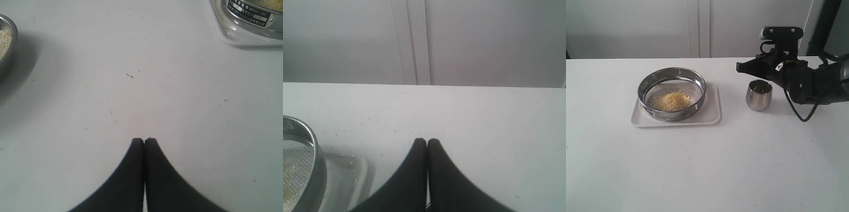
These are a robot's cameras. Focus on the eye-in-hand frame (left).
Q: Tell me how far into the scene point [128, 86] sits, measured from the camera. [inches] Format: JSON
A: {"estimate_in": 12.0}
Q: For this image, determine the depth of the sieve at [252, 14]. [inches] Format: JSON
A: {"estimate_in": 13.7}
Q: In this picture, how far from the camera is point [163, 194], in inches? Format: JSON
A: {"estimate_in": 2.7}
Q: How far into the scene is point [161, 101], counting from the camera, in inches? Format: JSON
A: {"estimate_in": 11.1}
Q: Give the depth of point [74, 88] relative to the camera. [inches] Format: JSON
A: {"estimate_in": 12.0}
